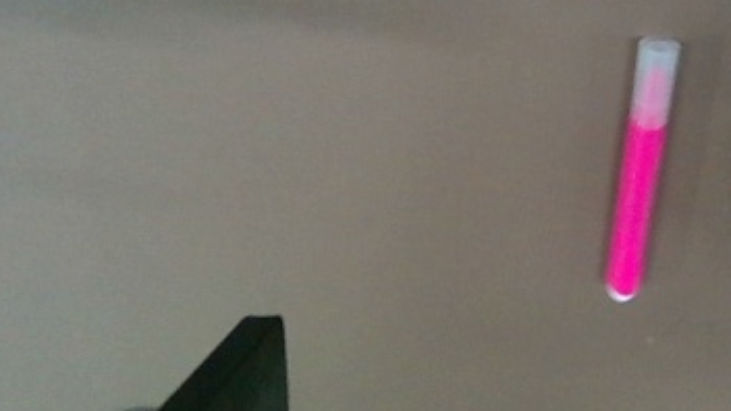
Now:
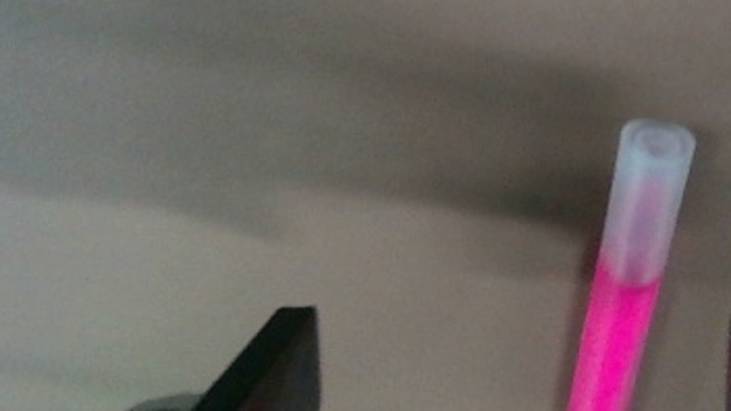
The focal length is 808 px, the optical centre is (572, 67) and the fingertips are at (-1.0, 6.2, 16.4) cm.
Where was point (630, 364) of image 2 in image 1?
[653, 180]
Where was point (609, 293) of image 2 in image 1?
[637, 137]
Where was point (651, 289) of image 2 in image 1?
[662, 131]
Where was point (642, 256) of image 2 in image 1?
[656, 112]
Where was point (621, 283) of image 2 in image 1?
[645, 129]
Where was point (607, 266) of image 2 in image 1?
[636, 120]
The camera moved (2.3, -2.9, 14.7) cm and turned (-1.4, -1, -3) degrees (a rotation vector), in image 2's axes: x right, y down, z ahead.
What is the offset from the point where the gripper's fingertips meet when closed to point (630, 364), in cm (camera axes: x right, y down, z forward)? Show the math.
In image 1: (653, 180)
Lens distortion: small
With the camera's turn undone = (653, 180) rotated by (1.4, 1, 3) degrees = (661, 165)
Parallax in y = 165 - 364 = -199 px
Pixels from centre = 165 - 67 = 98 px
Depth = (focal length × move down - pixels from centre × move ahead) / parallax = (808 × (-2.9) - 98 × 14.7) / (-199) = (-2343.2 - 1440.6) / (-199) = -3783.8 / (-199) = 19.0 cm
Right of the camera = (x - centre x) × depth / focal length = (630 - 572) × 19.0 / 808 = 1.4 cm
Down from the camera = (y - centre y) × depth / focal length = (364 - 67) × 19.0 / 808 = 7.0 cm
From the fingertips = (right, down, depth) - fingertips = (1.4, 7.0, 19.0) - (-1.0, 6.2, 16.4) = (2.4, 0.8, 2.6) cm
Between the fingers? no
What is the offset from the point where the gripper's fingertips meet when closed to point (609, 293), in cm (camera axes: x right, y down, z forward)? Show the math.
In image 1: (637, 137)
Lens distortion: small
With the camera's turn undone = (637, 137) rotated by (1.4, 1, 3) degrees = (648, 121)
Parallax in y = 121 - 293 = -172 px
Pixels from centre = 121 - 67 = 54 px
Depth = (focal length × move down - pixels from centre × move ahead) / parallax = (808 × (-2.9) - 54 × 14.7) / (-172) = (-2343.2 - 793.8) / (-172) = -3137 / (-172) = 18.2 cm
Right of the camera = (x - centre x) × depth / focal length = (609 - 572) × 18.2 / 808 = 0.8 cm
Down from the camera = (y - centre y) × depth / focal length = (293 - 67) × 18.2 / 808 = 5.1 cm
From the fingertips = (right, down, depth) - fingertips = (0.8, 5.1, 18.2) - (-1.0, 6.2, 16.4) = (1.8, -1.1, 1.8) cm
Between the fingers? no
